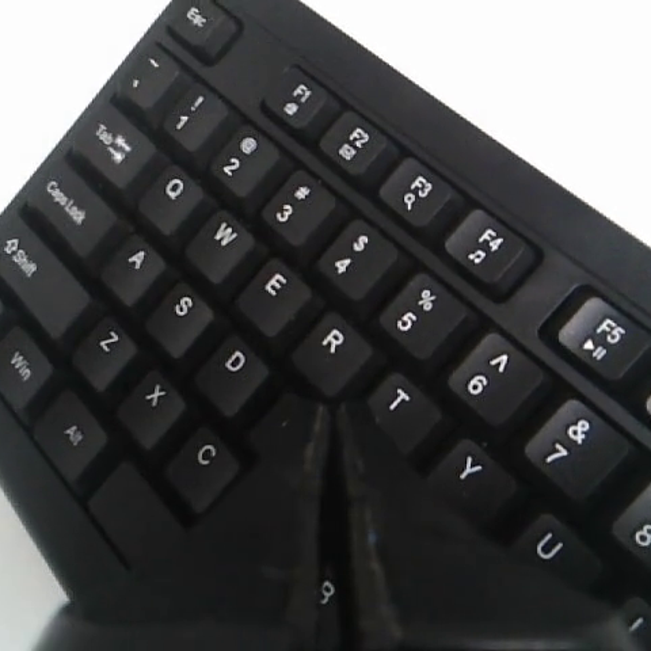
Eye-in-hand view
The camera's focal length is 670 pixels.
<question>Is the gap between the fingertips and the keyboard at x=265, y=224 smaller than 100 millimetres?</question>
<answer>yes</answer>
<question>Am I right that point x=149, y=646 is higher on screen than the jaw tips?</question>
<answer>no</answer>
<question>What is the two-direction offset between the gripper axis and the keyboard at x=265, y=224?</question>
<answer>left: 15 millimetres; up: 35 millimetres</answer>
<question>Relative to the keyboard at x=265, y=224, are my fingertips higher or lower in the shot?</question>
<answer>lower</answer>
